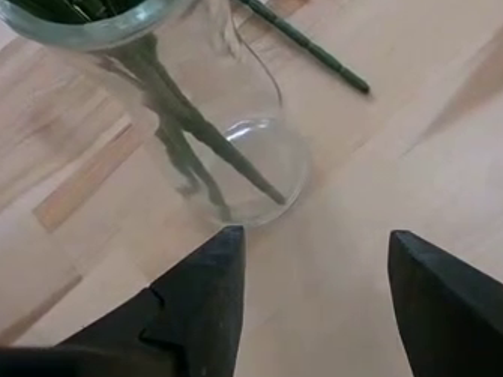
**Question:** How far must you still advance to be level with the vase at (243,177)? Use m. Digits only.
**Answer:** 0.109

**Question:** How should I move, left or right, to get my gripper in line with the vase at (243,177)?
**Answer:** left

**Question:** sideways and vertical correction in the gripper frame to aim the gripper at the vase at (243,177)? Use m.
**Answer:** left 0.026, down 0.023

